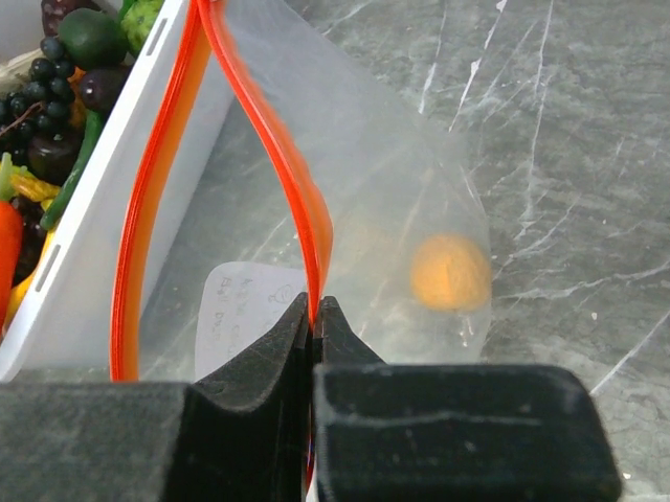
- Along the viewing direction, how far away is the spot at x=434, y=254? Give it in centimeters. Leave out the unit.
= 38.5
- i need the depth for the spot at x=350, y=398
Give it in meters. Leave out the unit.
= 0.034
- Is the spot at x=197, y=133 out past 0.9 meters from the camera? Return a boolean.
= False
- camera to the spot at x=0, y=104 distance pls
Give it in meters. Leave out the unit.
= 0.450
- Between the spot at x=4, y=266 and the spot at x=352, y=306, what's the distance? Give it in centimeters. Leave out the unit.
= 29.7
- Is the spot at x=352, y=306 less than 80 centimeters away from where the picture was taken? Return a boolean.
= True
